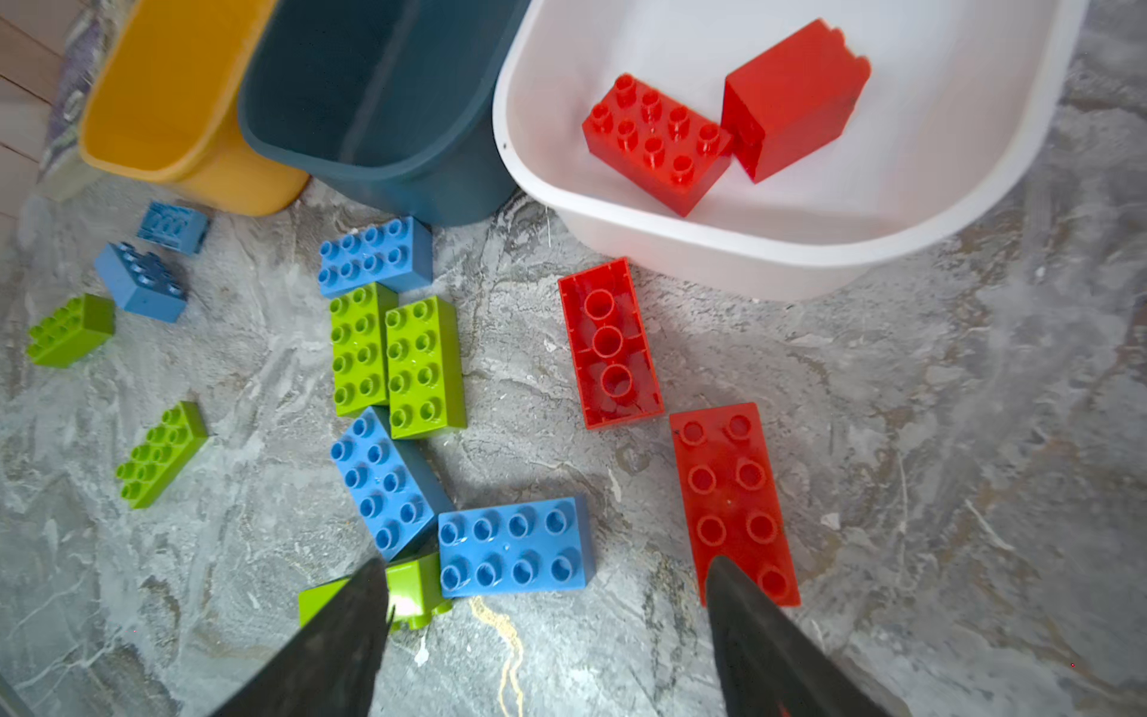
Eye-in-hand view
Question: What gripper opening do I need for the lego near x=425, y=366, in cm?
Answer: It's about 3.6 cm across.

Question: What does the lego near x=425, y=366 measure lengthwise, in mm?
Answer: 62 mm.

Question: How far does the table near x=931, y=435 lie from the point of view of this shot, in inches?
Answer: Looks like 5.7 in.

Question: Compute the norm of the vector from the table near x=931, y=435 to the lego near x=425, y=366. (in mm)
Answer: Estimated: 204 mm.

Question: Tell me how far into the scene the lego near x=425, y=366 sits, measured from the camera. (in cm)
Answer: Around 19.2 cm.

